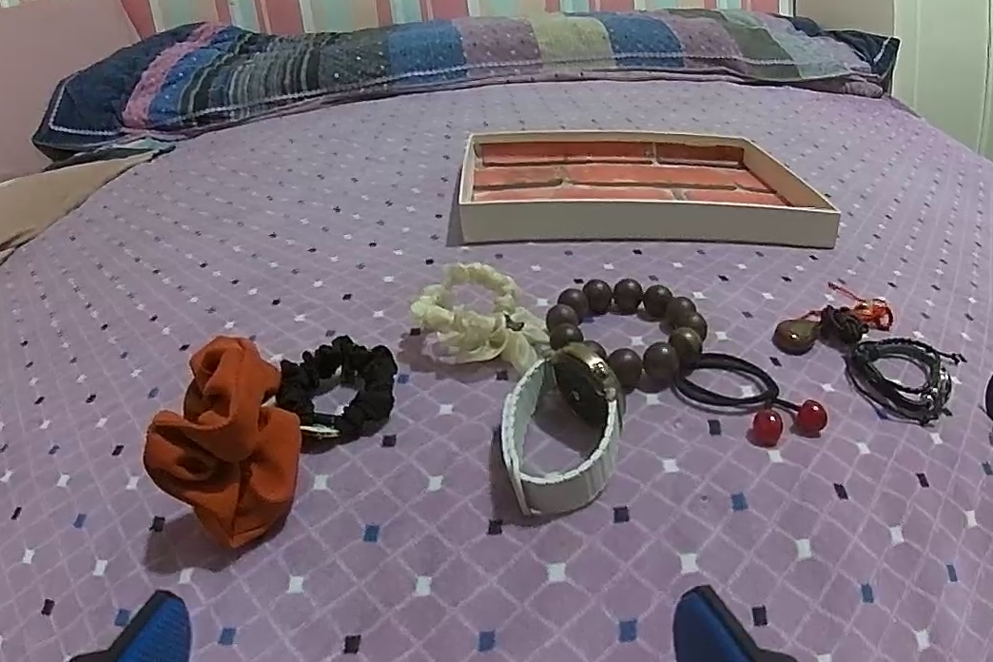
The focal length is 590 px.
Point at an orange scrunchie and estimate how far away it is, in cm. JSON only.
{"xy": [228, 457], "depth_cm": 22.2}
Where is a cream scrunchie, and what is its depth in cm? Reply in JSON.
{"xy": [514, 333], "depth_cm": 30.8}
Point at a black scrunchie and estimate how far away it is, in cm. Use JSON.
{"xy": [366, 367], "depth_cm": 29.3}
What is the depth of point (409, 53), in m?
1.102
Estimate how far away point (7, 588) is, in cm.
23.6
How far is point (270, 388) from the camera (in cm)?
24.1
